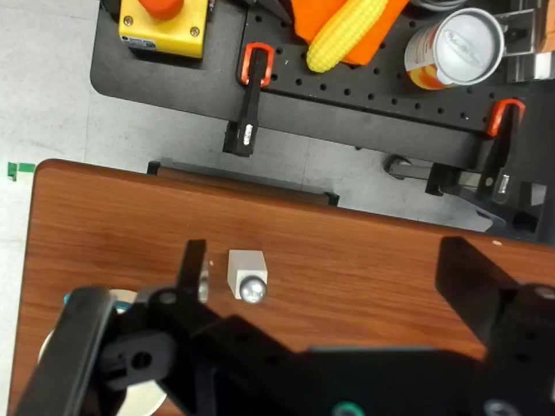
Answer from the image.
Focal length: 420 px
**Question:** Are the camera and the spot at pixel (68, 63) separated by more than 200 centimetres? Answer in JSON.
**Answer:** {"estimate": false}

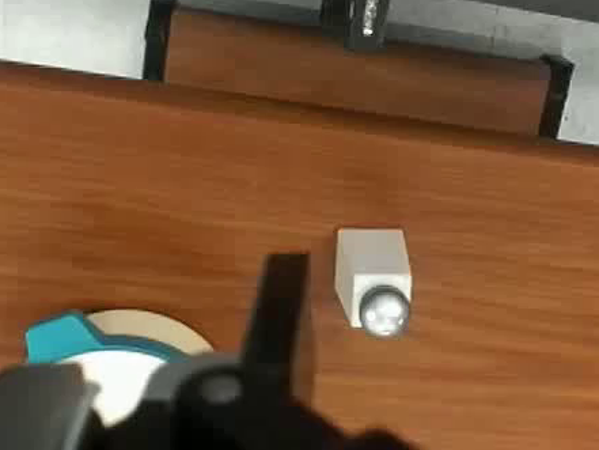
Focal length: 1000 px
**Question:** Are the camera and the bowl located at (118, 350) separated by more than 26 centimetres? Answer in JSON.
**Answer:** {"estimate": true}

